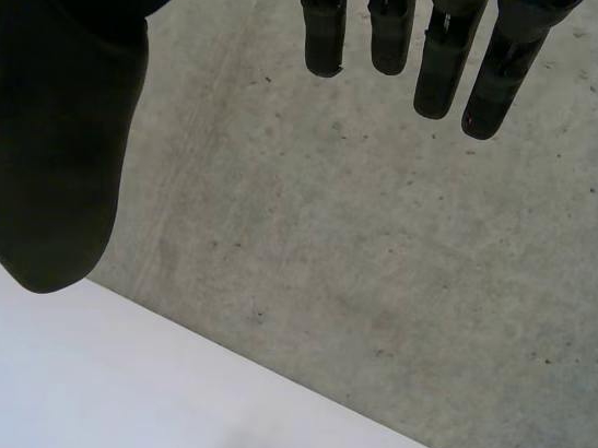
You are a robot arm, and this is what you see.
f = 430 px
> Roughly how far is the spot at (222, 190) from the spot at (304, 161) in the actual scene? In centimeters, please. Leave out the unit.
14.0
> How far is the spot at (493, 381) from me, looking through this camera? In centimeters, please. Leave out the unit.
65.8
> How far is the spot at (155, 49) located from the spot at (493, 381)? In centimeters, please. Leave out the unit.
74.3
